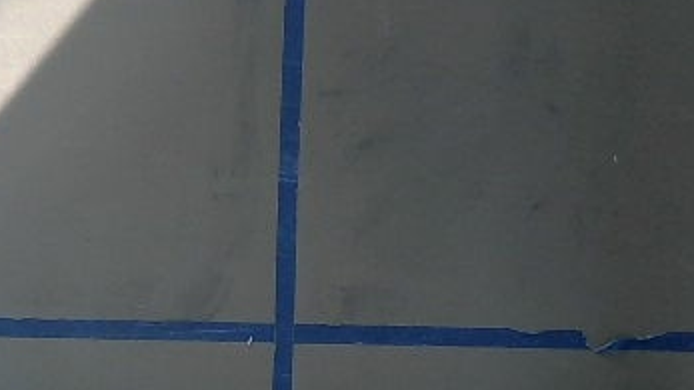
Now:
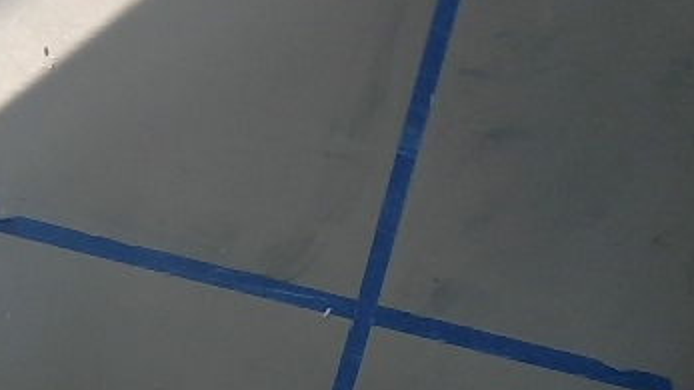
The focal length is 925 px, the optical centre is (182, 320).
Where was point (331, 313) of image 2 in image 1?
[253, 340]
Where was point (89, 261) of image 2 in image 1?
[19, 343]
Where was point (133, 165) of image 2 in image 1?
[39, 246]
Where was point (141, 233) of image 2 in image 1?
[60, 306]
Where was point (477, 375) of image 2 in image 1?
[401, 367]
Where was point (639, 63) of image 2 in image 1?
[477, 50]
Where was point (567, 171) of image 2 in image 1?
[436, 162]
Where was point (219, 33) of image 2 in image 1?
[89, 109]
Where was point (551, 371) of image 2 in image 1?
[469, 348]
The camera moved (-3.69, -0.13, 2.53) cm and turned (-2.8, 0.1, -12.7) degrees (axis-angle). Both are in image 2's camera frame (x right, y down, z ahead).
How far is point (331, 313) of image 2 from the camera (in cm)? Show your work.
Same point in image 1: (253, 340)
Lens distortion: small
With the camera's turn undone = (253, 340) rotated by (2.8, -0.1, 12.7) degrees = (250, 310)
Shift in x = 250 - 331 = -81 px
Pixels from centre = 250 - 182 = 68 px
Depth = (focal length * move right - pixels from centre * move ahead) / shift = (925 * (-3.69) - 68 * 2.53) / (-81) = (-3413.25 - 172.04) / (-81) = -3585.29 / (-81) = 44.3 cm
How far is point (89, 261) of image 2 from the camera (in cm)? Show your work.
Same point in image 1: (19, 343)
Lens distortion: small
With the camera's turn undone = (19, 343) rotated by (2.8, -0.1, 12.7) degrees = (21, 262)
Shift in x = 21 - 89 = -68 px
Pixels from centre = 21 - 182 = -161 px
Depth = (focal length * move right - pixels from centre * move ahead) / shift = (925 * (-3.69) - (-161) * 2.53) / (-68) = (-3413.25 - (-407.33)) / (-68) = -3005.92 / (-68) = 44.2 cm
